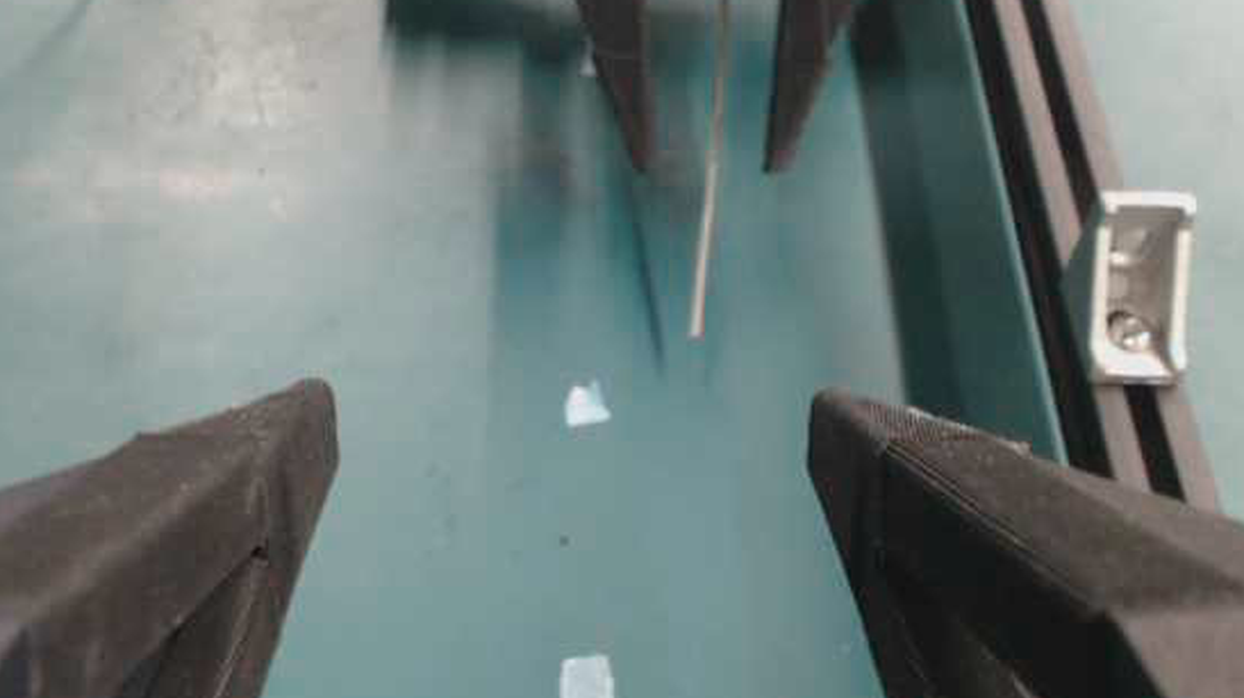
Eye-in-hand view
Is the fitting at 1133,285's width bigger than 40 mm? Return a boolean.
false
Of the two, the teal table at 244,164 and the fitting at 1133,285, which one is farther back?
teal table
